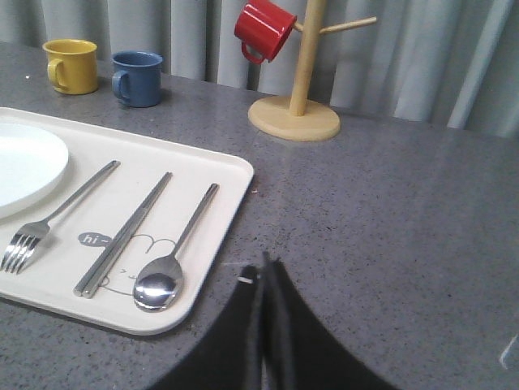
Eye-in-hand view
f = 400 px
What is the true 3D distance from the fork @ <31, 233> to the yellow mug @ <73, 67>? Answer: 36.1 centimeters
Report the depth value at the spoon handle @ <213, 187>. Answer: 45.3 centimeters
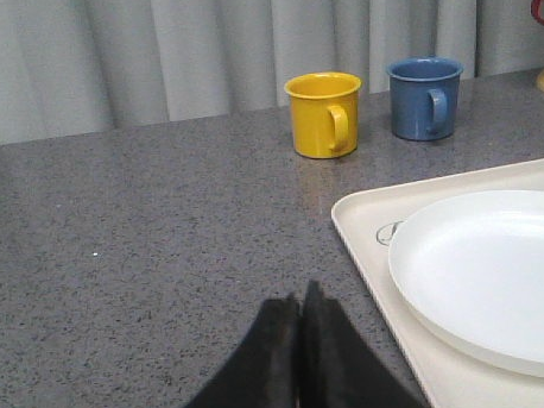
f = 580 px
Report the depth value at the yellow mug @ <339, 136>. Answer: 56.9 centimeters
